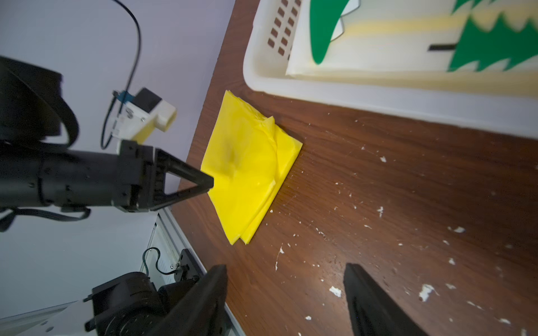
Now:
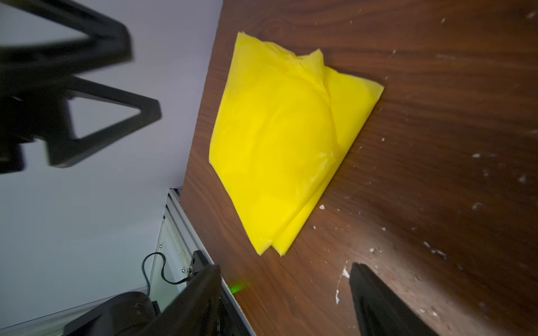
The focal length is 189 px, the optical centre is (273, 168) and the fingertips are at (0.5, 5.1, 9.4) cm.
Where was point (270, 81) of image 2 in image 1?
[244, 128]
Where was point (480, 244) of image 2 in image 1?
[336, 227]
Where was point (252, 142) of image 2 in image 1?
[231, 168]
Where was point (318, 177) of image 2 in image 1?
[268, 192]
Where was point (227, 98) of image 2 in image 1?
[215, 133]
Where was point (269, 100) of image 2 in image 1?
[242, 140]
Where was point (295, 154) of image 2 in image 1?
[256, 177]
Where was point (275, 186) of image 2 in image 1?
[244, 197]
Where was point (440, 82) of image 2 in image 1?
[326, 145]
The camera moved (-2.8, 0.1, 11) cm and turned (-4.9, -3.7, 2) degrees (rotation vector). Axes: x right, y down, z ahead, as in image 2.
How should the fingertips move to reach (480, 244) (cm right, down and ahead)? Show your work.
In image 1: (336, 227)
Lens distortion: small
With the camera's turn undone = (336, 227) rotated by (4.9, 3.7, -2) degrees = (350, 208)
Parallax in x = 350 - 480 = -130 px
Pixels from centre = 350 - 273 = 77 px
Depth = (focal length · move right - pixels from centre · move ahead) / parallax = (189 · (-2.8) - 77 · 11) / (-130) = (-529.2 - 847) / (-130) = -1376.2 / (-130) = 10.6 cm
Right of the camera ≈ 11.7 cm
Down from the camera ≈ 4.0 cm
Offset = (right, down, depth) - fingertips = (11.7, 4.0, 10.6) - (0.5, 5.1, 9.4) = (11.2, -1.1, 1.2) cm
If I closed now, would that point be between the fingertips? no
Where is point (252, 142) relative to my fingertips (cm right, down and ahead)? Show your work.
In image 1: (231, 168)
Lens distortion: small, but non-square pixels can throw off triangulation
Estimated depth ≈ 23.0 cm
Right of the camera ≈ -2.5 cm
Down from the camera ≈ -2.9 cm
Offset = (right, down, depth) - fingertips = (-2.5, -2.9, 23.0) - (0.5, 5.1, 9.4) = (-3.0, -8.0, 13.6) cm
If I closed now, would that point be between the fingertips? no
